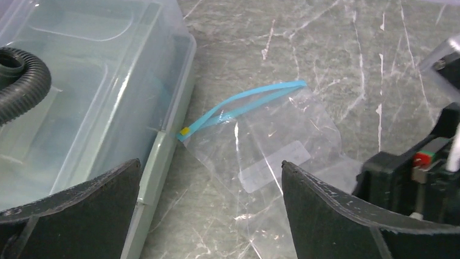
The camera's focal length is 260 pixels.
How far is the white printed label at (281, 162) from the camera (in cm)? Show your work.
Physical span ≈ 12.4 cm
Edges: (242, 185), (305, 149)
Span in the image = √((305 − 242)² + (185 − 149)²) = 73 px
Depth = focal length × physical span ÷ span in the image = 260 × 12.4 ÷ 73 = 44.2 cm
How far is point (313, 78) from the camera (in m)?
0.498
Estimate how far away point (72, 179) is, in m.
0.229
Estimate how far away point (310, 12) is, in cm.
55.5
